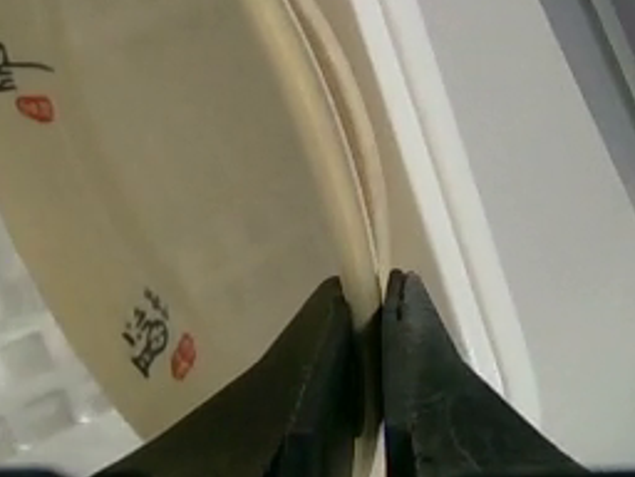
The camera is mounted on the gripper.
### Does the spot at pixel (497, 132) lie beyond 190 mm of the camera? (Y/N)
Y

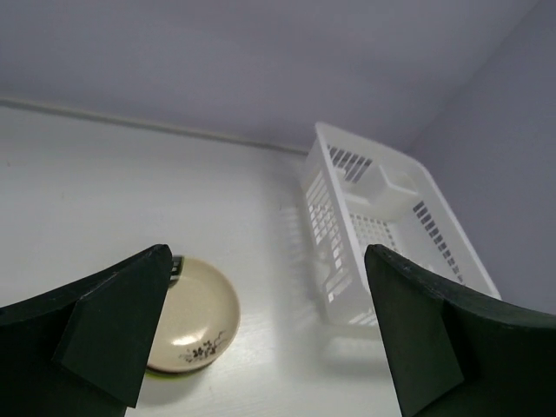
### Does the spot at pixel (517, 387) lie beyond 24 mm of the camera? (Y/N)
Y

